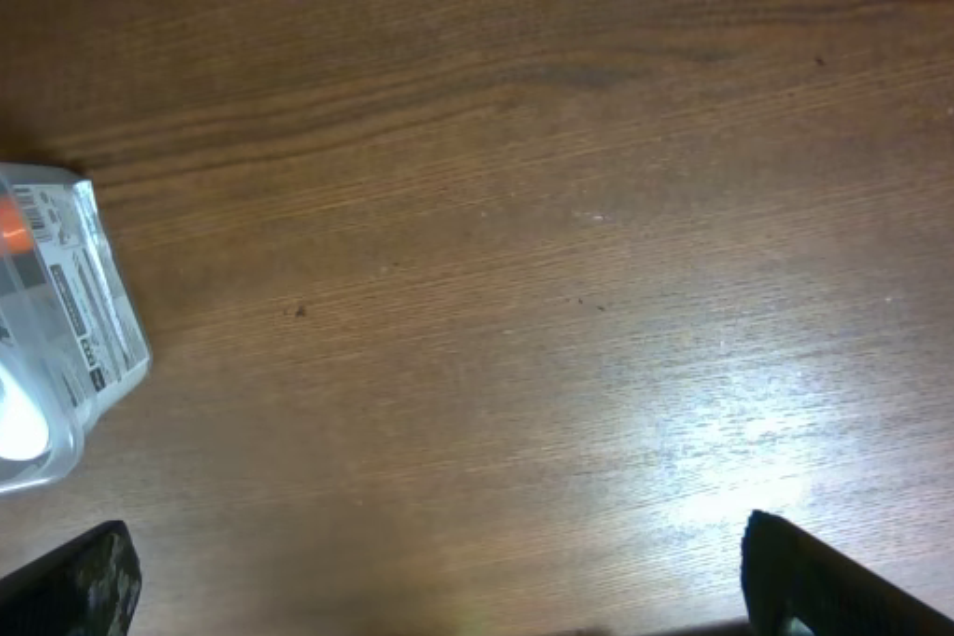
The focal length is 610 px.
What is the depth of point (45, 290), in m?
0.241
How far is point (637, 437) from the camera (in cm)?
32.5
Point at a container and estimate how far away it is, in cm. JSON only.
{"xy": [21, 267], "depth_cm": 23.1}
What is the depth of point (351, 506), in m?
0.340
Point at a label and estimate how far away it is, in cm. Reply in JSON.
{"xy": [99, 316], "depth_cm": 27.6}
